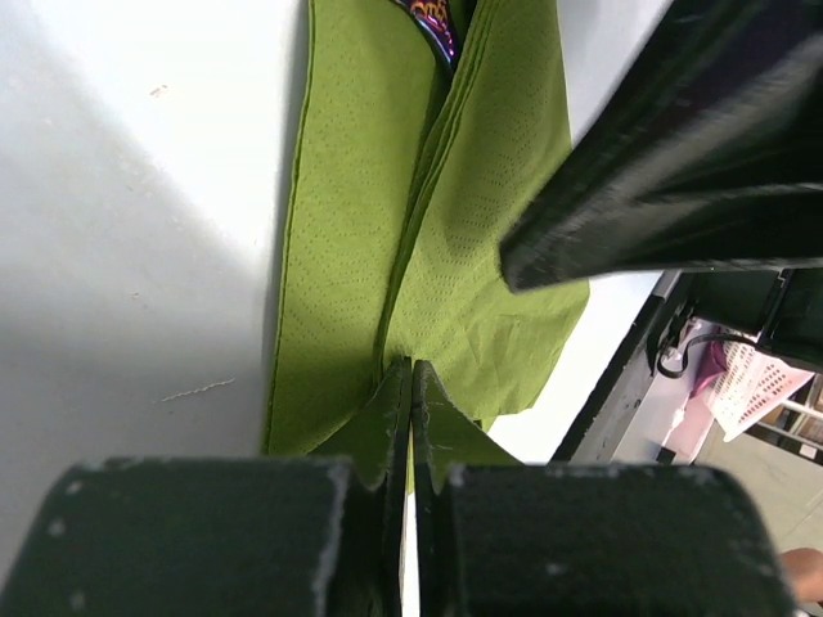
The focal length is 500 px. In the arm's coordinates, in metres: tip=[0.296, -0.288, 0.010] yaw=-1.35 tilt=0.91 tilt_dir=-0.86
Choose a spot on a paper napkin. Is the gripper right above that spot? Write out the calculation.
Paper napkin: pixel (347, 232)
Spot straight below the gripper: (400, 367)
Gap right in the picture ≈ -0.019 m
Gap up in the picture ≈ 0.048 m
Picture right, in the arm's axes = (cos(yaw), sin(yaw)) = (cos(-1.35), sin(-1.35)) = (0.219, -0.976)
Picture up, in the arm's axes = (-sin(yaw), cos(yaw)) = (0.976, 0.219)
Move = gap right × picture right + gap up × picture up = -0.019 × (0.219, -0.976) + 0.048 × (0.976, 0.219) = (0.043, 0.029) m
New position = tip + move = (0.296, -0.288) + (0.043, 0.029) = (0.339, -0.259) m
Distance to move = √(0.043² + 0.029²) = 0.052 m
Lined up (within 0.02 m)? 0.052 ≥ 0.02, so no
